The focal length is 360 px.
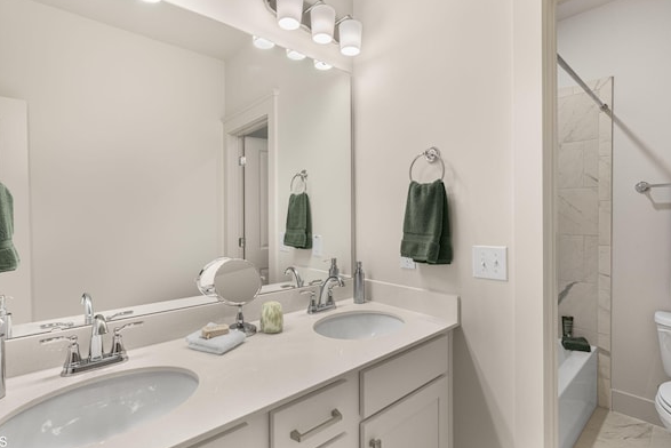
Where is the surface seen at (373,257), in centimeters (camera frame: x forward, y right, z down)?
(178, 18, 16)

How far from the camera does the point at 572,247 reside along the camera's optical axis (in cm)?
250

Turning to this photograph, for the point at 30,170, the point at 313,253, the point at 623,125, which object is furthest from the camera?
the point at 623,125

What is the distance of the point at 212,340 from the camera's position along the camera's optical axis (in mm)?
1155

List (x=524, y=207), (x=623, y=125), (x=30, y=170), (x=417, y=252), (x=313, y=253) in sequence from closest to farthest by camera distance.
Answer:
(x=30, y=170) → (x=524, y=207) → (x=417, y=252) → (x=313, y=253) → (x=623, y=125)

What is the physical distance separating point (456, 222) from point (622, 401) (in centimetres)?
195

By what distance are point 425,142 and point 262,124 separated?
70cm

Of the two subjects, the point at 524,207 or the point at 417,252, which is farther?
the point at 417,252

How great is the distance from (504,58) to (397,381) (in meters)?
1.18

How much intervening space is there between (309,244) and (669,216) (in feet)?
6.93

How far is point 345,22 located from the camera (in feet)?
5.45

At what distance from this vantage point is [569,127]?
2478 millimetres

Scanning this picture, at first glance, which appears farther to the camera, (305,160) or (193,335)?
(305,160)

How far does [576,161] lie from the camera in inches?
97.0

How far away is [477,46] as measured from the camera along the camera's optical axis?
1.37m

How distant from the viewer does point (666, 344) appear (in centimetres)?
204

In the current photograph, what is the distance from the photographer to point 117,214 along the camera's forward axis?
3.87 ft

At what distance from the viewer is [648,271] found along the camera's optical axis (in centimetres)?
220

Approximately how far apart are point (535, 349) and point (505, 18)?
116cm

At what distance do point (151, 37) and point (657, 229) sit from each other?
277 centimetres

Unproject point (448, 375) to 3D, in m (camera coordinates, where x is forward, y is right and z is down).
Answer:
(1.42, 0.44, 0.59)

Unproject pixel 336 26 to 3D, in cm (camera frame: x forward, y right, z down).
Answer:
(174, 1, -95)

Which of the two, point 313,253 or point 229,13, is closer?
point 229,13
